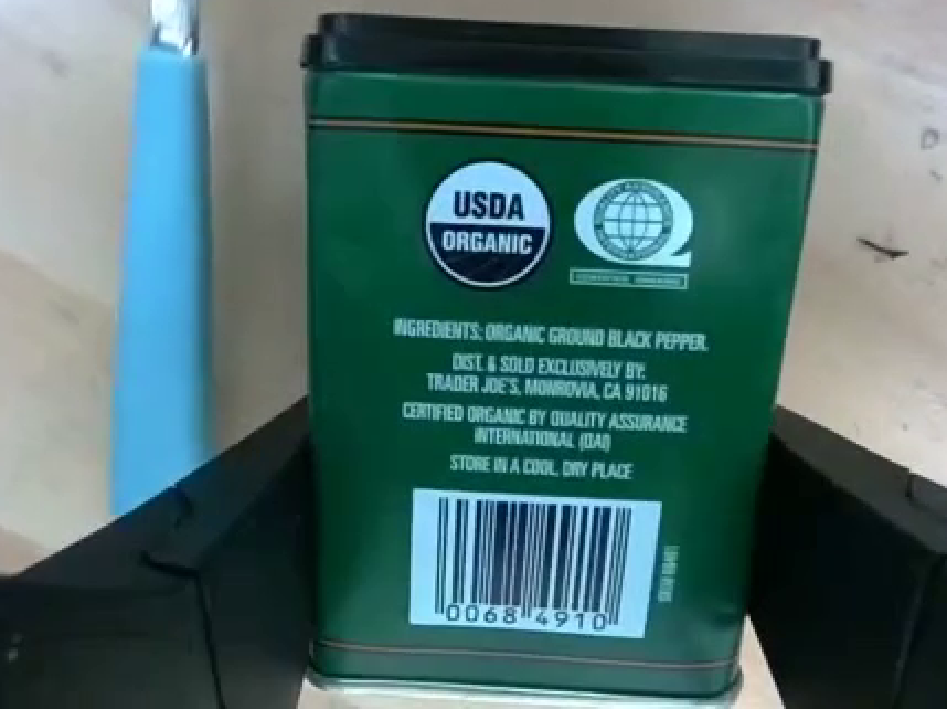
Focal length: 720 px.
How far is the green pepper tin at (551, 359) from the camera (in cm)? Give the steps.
True size ≈ 5.1 cm
Edge pixels: (311, 348), (778, 370)
Size in the image = √((778 - 311)² + (370 - 348)²) = 468 px
Depth = focal length × true size / size in the image = 720 × 5.1 / 468 = 7.8 cm
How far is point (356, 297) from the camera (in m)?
0.077
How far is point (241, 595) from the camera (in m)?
0.067
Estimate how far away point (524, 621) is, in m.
0.084
